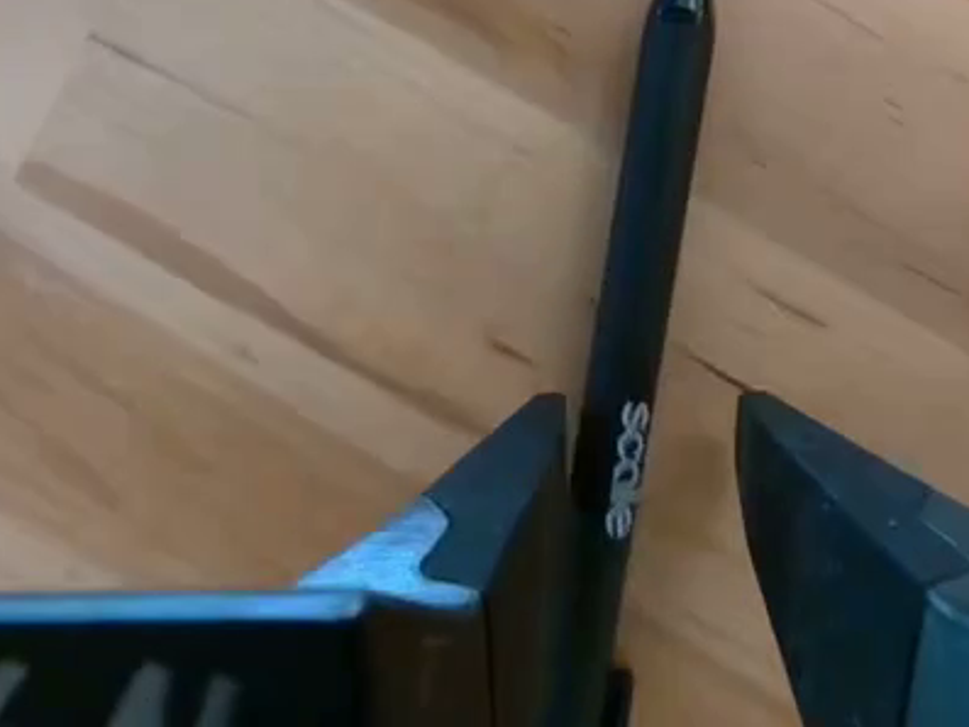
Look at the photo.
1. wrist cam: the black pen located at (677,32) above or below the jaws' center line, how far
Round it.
Up by 5cm
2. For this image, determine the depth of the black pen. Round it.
10cm
